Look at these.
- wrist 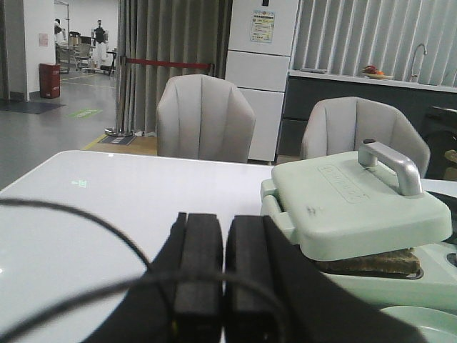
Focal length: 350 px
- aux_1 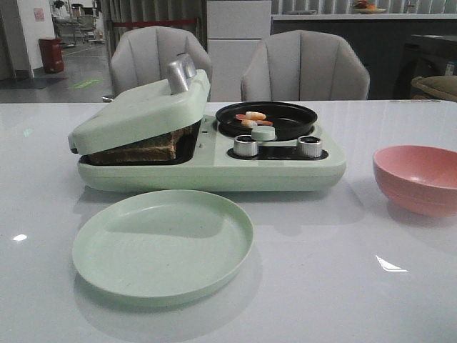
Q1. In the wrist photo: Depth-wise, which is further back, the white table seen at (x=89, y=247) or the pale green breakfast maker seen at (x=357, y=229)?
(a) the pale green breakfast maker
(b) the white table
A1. (b) the white table

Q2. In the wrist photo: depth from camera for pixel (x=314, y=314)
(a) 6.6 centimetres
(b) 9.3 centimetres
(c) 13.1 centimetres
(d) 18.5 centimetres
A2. (a) 6.6 centimetres

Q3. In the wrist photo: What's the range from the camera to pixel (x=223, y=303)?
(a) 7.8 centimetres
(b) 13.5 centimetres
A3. (a) 7.8 centimetres

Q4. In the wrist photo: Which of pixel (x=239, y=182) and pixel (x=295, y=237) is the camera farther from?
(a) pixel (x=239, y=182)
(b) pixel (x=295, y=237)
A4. (a) pixel (x=239, y=182)

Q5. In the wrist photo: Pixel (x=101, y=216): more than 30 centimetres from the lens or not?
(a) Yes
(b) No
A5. (a) Yes

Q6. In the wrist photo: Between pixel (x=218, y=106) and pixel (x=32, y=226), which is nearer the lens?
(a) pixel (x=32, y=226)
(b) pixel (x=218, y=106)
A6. (a) pixel (x=32, y=226)

